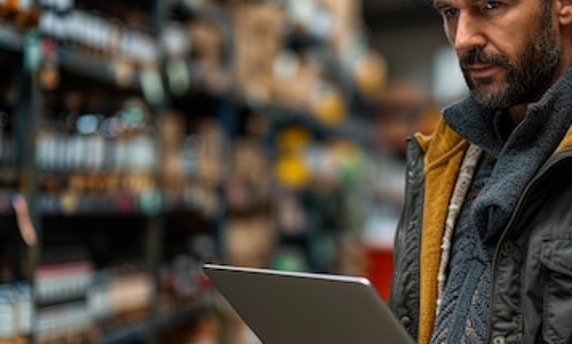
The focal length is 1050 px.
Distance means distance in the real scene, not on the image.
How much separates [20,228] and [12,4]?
67 centimetres

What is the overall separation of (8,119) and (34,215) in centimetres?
37

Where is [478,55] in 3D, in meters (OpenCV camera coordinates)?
(0.35, -0.21, 1.89)

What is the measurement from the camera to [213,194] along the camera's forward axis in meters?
5.65

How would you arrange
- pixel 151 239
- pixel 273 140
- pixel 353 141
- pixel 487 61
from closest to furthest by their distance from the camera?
pixel 487 61 → pixel 151 239 → pixel 273 140 → pixel 353 141

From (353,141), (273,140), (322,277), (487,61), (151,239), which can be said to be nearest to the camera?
(322,277)

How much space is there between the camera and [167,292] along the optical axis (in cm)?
511

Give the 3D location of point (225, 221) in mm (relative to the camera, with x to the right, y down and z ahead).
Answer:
(-330, 270, 5734)

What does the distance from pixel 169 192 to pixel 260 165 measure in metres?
1.85

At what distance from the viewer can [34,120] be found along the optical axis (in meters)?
3.35

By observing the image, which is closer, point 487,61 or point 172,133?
point 487,61

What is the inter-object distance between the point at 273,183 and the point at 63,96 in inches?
123

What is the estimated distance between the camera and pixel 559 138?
182 centimetres

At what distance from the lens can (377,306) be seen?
5.07 ft

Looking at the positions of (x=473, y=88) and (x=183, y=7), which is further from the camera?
(x=183, y=7)

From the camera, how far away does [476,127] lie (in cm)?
198

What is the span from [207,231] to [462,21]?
397cm

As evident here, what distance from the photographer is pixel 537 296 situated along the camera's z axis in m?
1.75

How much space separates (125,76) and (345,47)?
5932 mm

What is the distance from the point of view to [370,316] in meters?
1.58

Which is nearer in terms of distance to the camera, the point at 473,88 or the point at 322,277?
the point at 322,277

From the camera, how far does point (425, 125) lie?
15202mm

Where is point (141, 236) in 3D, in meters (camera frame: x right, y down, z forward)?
(-0.69, 0.31, 5.06)
